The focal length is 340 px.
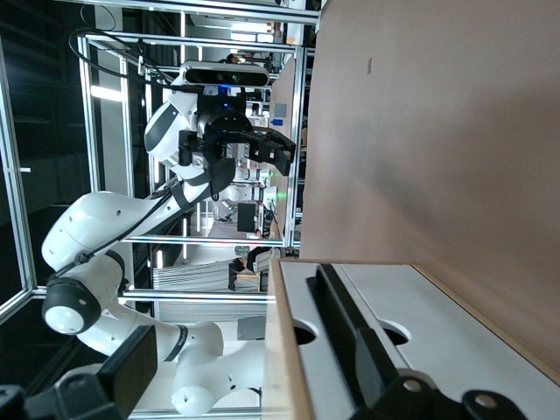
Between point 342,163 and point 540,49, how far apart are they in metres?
0.591

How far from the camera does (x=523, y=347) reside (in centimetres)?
28.1

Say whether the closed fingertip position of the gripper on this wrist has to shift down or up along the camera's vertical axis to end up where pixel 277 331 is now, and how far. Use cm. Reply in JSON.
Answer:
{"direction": "down", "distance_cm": 4.6}

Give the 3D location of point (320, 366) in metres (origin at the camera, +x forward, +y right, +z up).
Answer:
(0.239, 0.027, -0.110)

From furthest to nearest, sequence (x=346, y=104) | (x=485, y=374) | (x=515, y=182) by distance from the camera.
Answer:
1. (x=346, y=104)
2. (x=515, y=182)
3. (x=485, y=374)

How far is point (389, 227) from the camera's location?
0.570 meters

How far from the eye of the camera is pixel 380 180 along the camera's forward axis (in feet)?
2.021

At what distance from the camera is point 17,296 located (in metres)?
1.393

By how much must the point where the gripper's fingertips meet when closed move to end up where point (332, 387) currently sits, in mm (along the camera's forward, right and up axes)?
(55, 44, -55)

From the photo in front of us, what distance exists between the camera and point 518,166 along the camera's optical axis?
298mm

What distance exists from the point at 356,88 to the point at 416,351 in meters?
0.639

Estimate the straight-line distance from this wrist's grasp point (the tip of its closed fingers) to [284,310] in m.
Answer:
0.151

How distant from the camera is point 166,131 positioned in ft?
1.671

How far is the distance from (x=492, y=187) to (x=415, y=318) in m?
0.149

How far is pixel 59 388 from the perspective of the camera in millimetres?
101

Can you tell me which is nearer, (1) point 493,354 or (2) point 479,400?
(2) point 479,400

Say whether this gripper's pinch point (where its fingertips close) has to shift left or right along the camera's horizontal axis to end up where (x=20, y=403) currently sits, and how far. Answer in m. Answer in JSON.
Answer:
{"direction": "left", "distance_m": 0.067}

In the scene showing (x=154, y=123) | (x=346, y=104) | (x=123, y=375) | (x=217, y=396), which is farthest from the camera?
(x=346, y=104)

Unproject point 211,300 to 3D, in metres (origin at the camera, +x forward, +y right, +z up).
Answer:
(1.563, -0.328, -0.412)

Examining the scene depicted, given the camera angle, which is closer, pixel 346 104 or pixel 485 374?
pixel 485 374

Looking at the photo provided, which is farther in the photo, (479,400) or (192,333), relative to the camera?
(192,333)

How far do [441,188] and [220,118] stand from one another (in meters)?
0.304

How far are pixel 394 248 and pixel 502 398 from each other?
0.466 metres

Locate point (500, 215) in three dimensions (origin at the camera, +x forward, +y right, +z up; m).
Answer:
(0.318, 0.206, -0.004)

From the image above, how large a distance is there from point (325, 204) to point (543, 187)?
0.784 m

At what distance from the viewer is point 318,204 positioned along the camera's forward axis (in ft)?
3.800

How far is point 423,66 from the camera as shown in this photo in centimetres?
47.3
